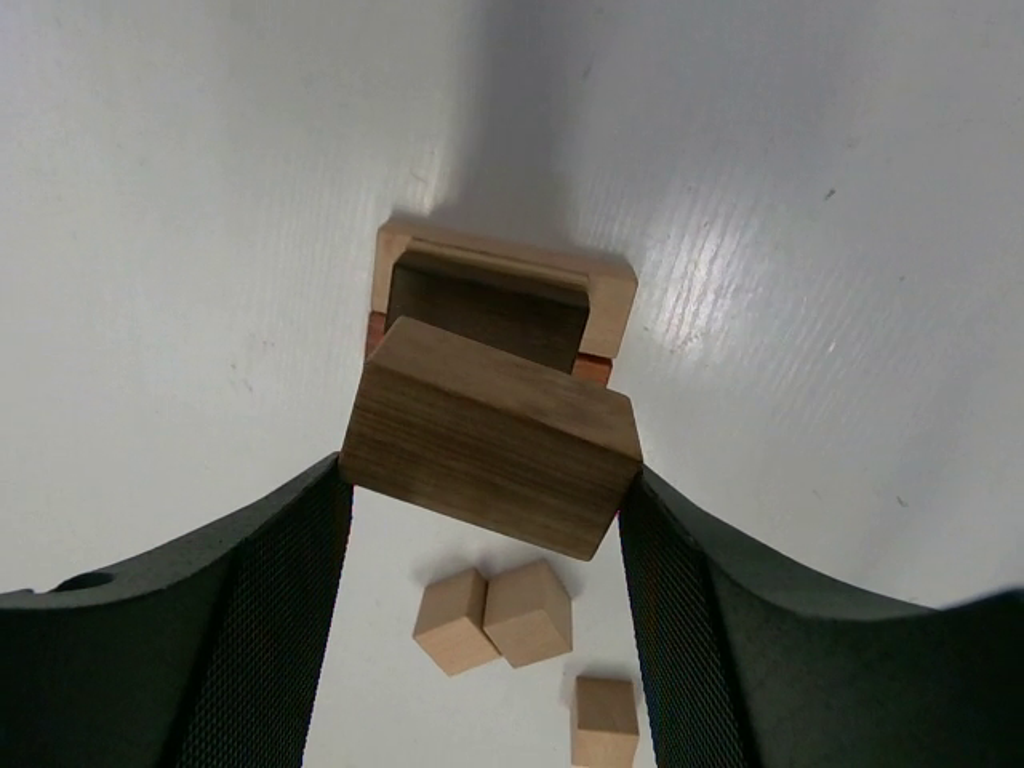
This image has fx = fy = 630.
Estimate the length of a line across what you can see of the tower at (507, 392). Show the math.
Actual span ≈ 6.0 cm
Edge pixels: (364, 366), (633, 416)
Span in the image = √((633 - 364)² + (416 - 366)²) = 274 px
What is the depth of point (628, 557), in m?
0.134
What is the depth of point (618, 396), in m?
0.146
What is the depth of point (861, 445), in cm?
24.7
